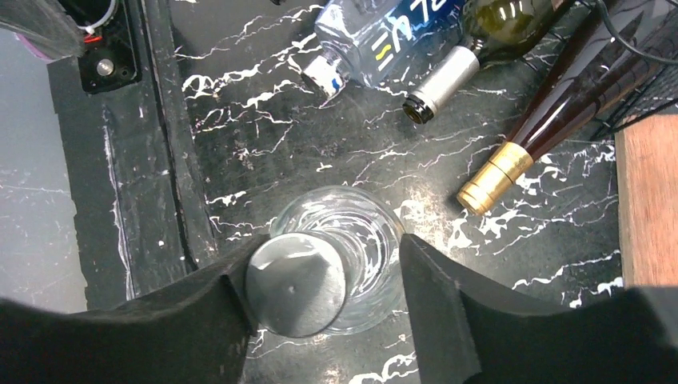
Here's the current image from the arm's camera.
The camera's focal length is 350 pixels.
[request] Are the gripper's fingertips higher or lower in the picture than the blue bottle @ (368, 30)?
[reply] lower
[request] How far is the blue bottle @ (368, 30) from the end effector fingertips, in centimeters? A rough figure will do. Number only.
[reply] 20
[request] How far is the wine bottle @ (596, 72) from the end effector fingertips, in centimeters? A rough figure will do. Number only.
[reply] 27
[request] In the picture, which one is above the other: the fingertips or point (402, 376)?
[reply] the fingertips
